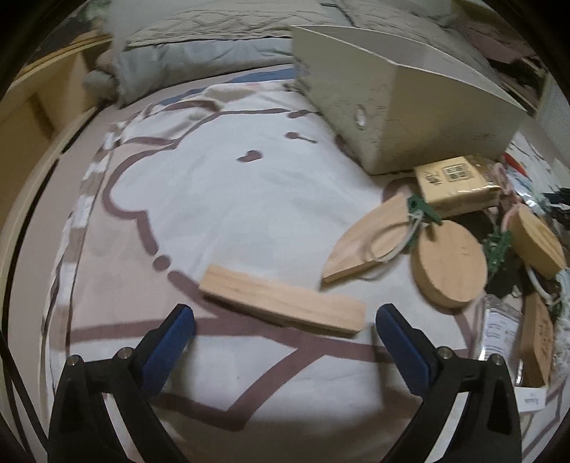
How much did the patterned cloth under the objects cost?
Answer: I can't tell from the photo.
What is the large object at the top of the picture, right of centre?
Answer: It is an open, pale box.
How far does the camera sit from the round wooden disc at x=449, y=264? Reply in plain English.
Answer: Maybe 12.0 cm.
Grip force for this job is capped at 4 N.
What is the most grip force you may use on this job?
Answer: I may use at most 4 N of grip force.
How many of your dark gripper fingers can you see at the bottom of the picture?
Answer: Two
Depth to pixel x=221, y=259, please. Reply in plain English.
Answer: Maybe 14.3 cm.
